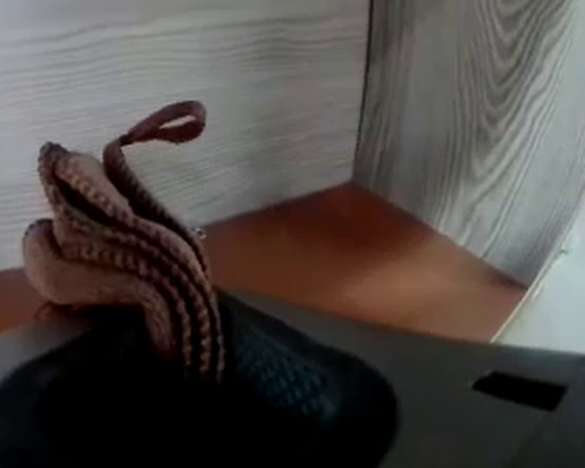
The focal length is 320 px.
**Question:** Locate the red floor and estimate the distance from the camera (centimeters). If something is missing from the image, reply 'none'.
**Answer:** x=355, y=259, 17.4 centimetres

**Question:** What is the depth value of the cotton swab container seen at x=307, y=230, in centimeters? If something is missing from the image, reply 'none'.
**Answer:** none

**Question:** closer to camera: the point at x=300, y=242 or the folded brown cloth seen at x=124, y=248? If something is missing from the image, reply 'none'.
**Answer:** The folded brown cloth seen at x=124, y=248

